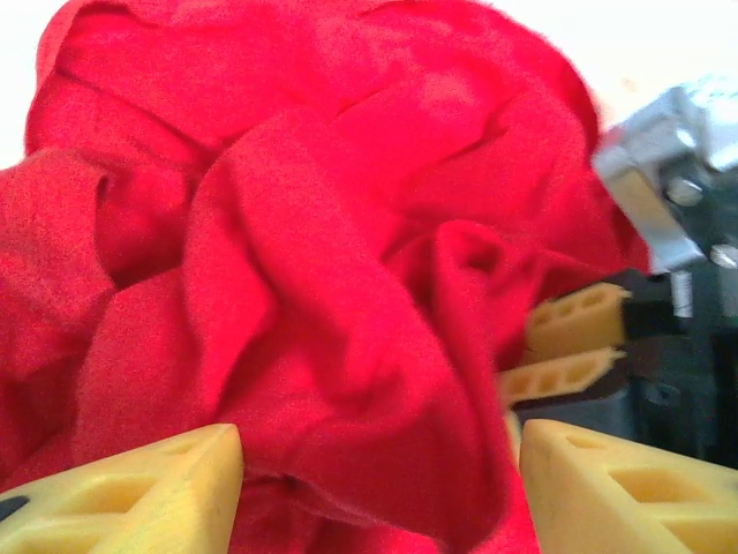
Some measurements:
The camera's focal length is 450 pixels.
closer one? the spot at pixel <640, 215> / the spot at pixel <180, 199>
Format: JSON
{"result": "spot at pixel <640, 215>"}

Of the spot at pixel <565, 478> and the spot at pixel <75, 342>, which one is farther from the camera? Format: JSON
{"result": "spot at pixel <75, 342>"}

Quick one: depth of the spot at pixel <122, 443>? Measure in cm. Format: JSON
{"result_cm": 12.8}

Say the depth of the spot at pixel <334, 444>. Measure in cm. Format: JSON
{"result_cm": 12.2}

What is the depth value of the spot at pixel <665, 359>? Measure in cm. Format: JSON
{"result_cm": 12.6}

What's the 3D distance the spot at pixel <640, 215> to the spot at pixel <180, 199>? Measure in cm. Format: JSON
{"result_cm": 17.4}

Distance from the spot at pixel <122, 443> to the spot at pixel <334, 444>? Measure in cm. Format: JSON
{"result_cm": 6.2}

